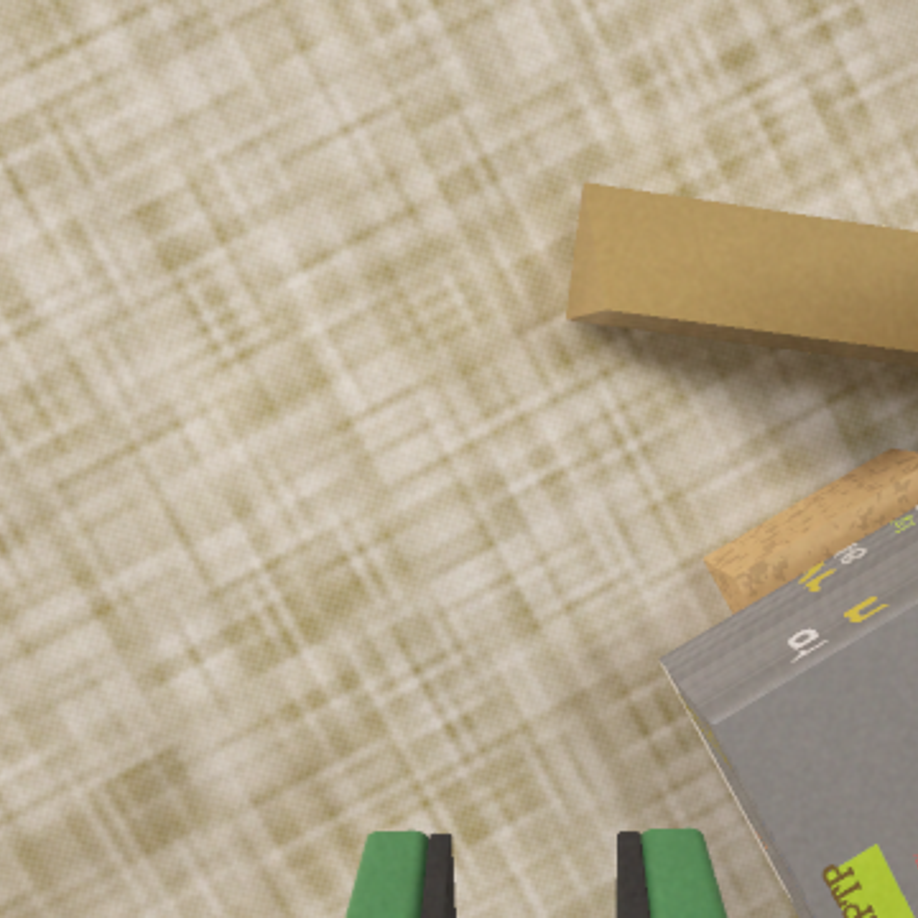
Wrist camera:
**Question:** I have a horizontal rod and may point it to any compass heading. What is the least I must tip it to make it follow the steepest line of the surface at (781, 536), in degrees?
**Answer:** 89°

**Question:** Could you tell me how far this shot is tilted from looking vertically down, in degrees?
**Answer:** 5°

